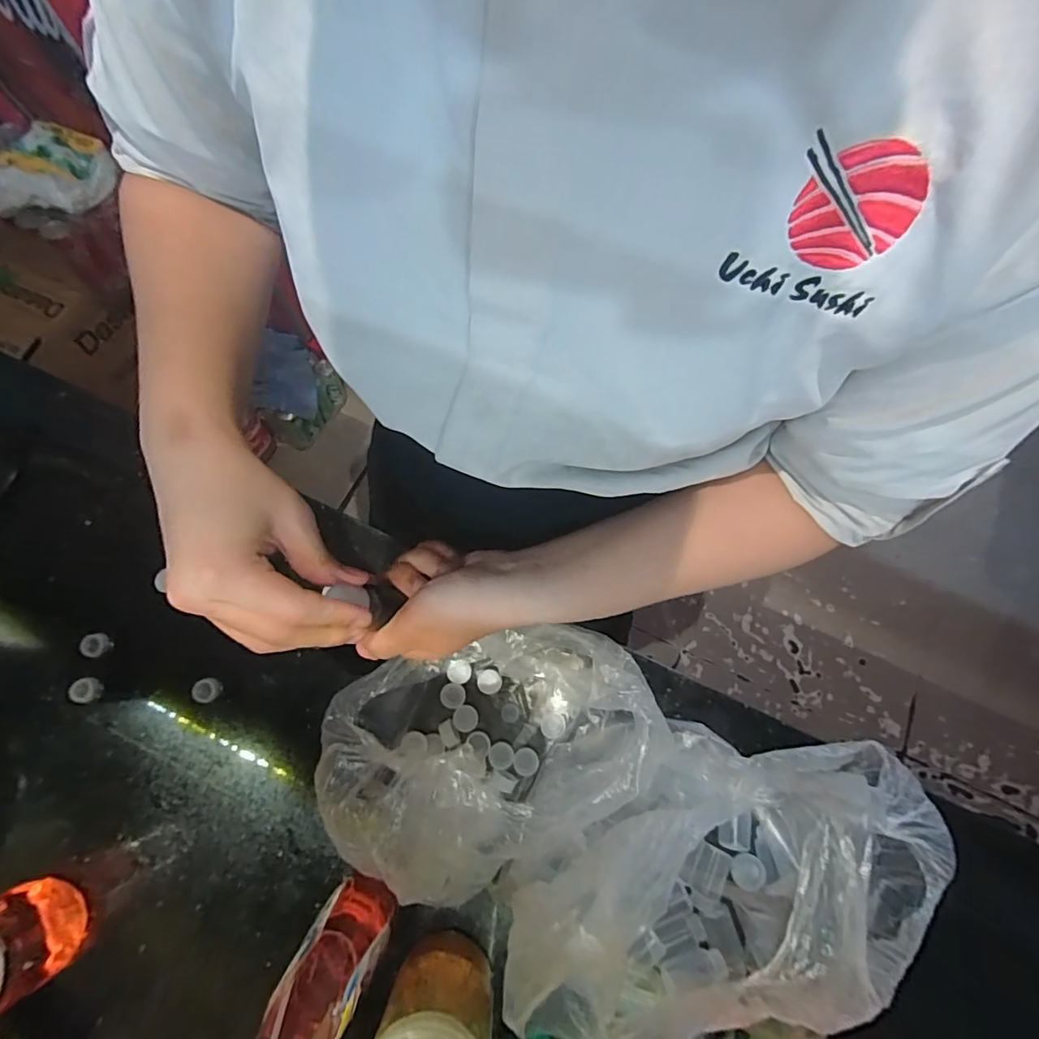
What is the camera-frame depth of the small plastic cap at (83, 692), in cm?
50.2
